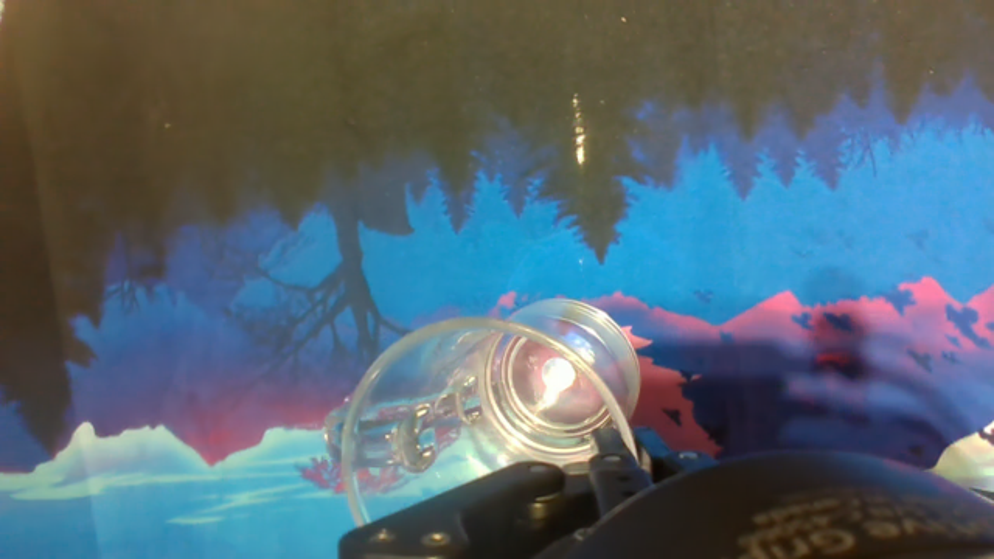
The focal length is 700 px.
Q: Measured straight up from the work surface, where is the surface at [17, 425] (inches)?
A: 0.0
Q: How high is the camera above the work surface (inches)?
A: 16.7
